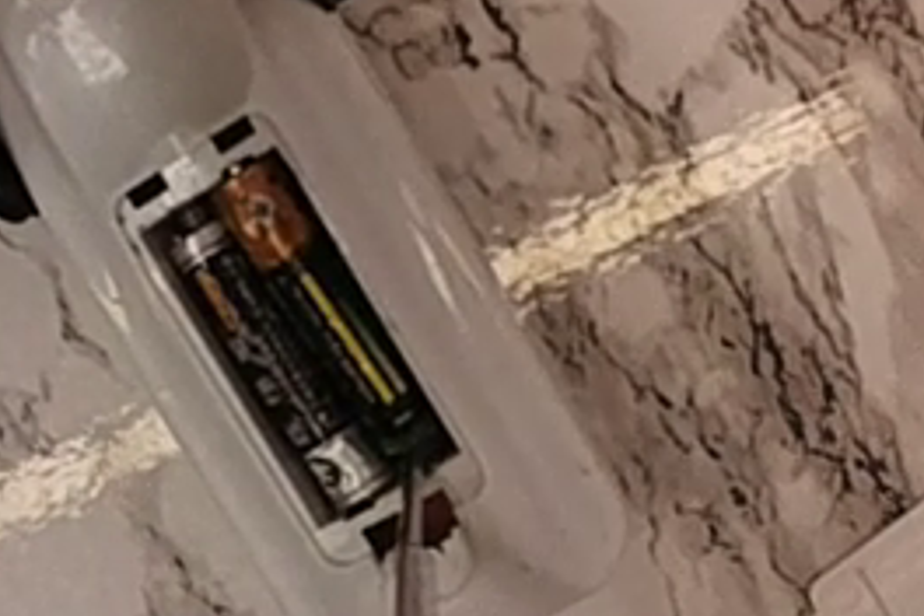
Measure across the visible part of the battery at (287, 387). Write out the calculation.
Real size ≈ 4.4 cm
Edges: (172, 220), (366, 502)
Apparent size = √((366 − 172)² + (502 − 220)²) = 342 px
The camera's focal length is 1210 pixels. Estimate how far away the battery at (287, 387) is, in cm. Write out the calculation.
Distance = focal length × real size ÷ apparent size = 1210 × 4.4 ÷ 342 = 15.6 cm
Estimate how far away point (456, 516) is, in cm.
15.4
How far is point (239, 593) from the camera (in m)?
0.177
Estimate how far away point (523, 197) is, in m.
0.178
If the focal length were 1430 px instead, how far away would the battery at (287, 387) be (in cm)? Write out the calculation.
Distance = focal length × real size ÷ apparent size = 1430 × 4.4 ÷ 342 = 18.4 cm
